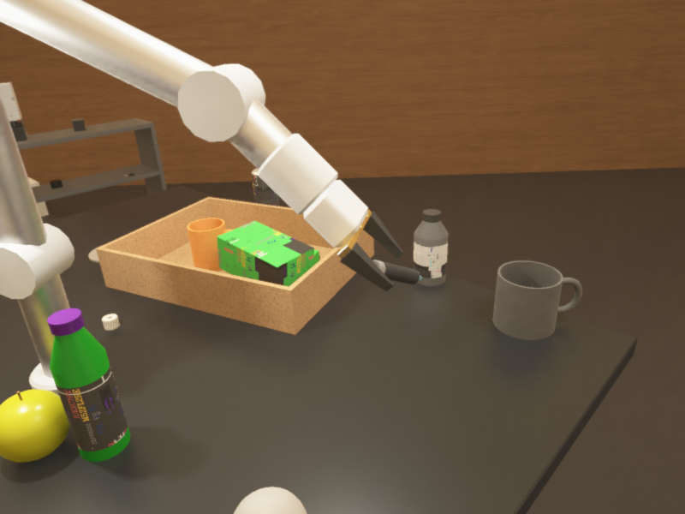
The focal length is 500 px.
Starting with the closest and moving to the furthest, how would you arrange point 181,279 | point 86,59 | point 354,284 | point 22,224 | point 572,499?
1. point 86,59
2. point 22,224
3. point 181,279
4. point 354,284
5. point 572,499

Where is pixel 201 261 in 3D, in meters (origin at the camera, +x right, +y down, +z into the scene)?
(-0.261, 0.009, 0.925)

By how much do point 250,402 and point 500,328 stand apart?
0.369 metres

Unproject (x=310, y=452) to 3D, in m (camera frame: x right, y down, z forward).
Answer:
(-0.034, 0.210, 0.536)

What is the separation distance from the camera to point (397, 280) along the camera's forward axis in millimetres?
509

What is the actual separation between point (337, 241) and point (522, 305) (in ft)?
1.098

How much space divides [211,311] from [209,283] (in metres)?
0.051

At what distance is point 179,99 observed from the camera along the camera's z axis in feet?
1.496

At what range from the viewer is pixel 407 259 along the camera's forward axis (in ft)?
8.418

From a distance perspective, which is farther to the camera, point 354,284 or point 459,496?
point 354,284

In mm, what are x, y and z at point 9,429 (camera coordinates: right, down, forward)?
(-337, 175, 505)

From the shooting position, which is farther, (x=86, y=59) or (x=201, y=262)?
(x=201, y=262)

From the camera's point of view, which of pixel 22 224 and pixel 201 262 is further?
pixel 201 262

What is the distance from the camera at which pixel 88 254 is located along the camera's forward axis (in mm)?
1039

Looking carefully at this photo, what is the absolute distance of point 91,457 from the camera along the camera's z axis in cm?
53.4

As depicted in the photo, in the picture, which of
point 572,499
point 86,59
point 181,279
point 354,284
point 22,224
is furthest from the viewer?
point 572,499

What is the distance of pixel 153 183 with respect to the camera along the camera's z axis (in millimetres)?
2151

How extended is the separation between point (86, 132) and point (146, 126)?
8.64 inches

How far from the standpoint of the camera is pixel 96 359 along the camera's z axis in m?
0.502

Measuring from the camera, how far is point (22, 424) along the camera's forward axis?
0.509 metres

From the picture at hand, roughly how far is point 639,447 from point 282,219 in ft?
3.934

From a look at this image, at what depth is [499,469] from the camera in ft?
1.660

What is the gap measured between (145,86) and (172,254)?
23.49 inches
